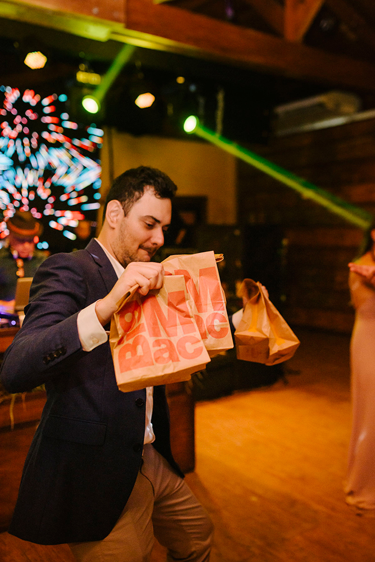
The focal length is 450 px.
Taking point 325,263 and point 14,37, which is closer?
point 14,37

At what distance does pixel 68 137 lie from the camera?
643 cm

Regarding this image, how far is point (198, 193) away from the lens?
7918mm

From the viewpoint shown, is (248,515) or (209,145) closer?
(248,515)

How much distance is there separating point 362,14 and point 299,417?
15.8 feet

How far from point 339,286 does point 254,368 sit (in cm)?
327

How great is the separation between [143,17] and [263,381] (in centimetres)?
358

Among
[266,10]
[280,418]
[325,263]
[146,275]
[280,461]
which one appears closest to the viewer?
[146,275]

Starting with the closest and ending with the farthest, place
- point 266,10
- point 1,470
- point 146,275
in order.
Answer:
point 146,275, point 1,470, point 266,10

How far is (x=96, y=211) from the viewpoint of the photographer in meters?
6.87

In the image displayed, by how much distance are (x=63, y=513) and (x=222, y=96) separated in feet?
19.5

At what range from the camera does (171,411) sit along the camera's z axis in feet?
9.09

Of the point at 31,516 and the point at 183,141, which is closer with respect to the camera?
the point at 31,516

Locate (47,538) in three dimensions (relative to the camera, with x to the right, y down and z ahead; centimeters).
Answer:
(-35, 65, 114)

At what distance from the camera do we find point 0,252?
480 centimetres

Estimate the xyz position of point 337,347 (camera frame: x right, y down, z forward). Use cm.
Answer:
(216, 96, 650)

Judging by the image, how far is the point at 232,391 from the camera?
452 centimetres

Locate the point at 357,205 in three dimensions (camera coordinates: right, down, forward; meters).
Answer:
(2.64, -1.17, 7.01)

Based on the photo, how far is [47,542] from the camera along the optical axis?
1134 mm

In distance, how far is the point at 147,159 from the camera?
7.14 m

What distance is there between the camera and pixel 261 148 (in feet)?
27.5

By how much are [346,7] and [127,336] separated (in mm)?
5703

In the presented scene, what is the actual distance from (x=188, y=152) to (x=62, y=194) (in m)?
2.30
